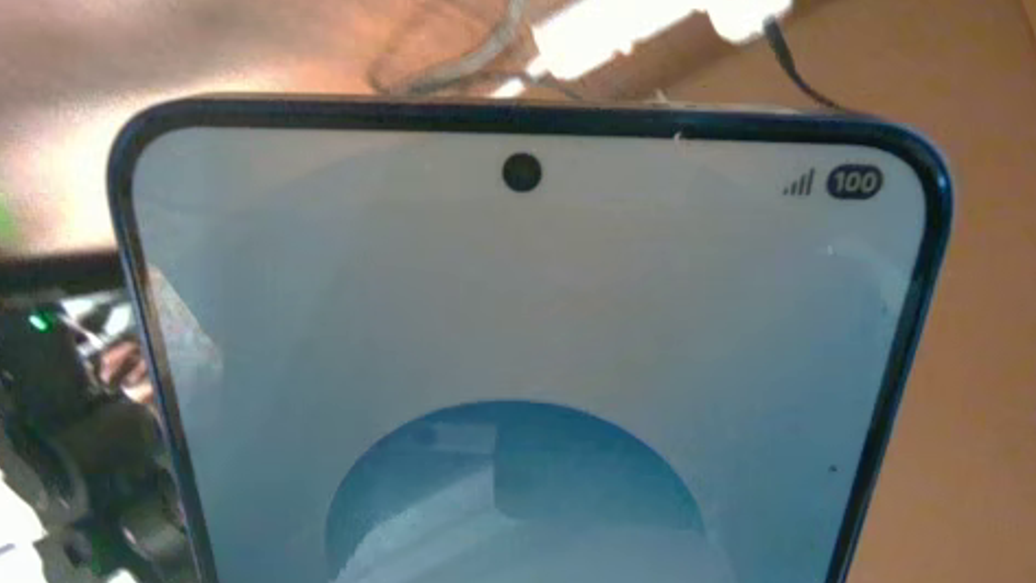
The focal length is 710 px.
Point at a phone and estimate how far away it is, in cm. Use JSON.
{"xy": [533, 323], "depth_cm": 6.6}
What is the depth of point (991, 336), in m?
0.77
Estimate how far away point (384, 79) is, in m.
0.42
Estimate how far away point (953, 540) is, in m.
0.82
